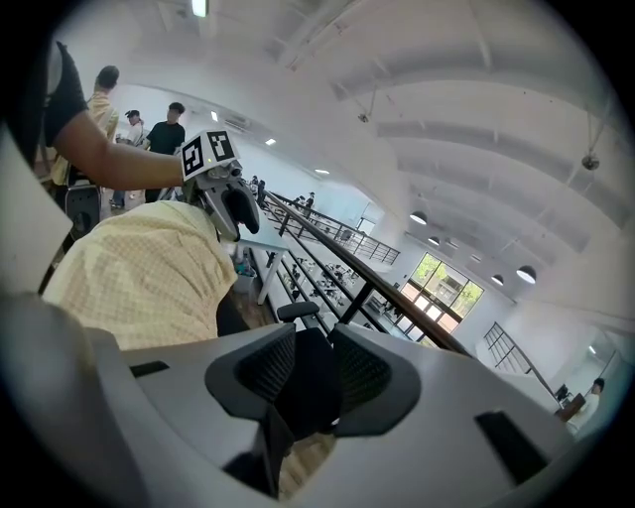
Depth estimate for the spot at pixel column 271, row 120, please.
Options: 0.87 meters | 2.44 meters | 0.52 meters | 1.46 meters
-> 2.44 meters
What is the direct line distance between the spot at pixel column 193, row 188 and the spot at pixel column 221, row 187?
Options: 0.02 meters | 0.01 meters | 0.05 meters | 0.10 meters
-> 0.05 meters
The spot at pixel column 405, row 171: more than 2 meters from the lens or not?
Options: Yes | No
-> Yes
ok so the spot at pixel column 405, row 131 and the spot at pixel column 392, row 290, which one is further away from the camera in this shot
Options: the spot at pixel column 405, row 131 | the spot at pixel column 392, row 290
-> the spot at pixel column 405, row 131
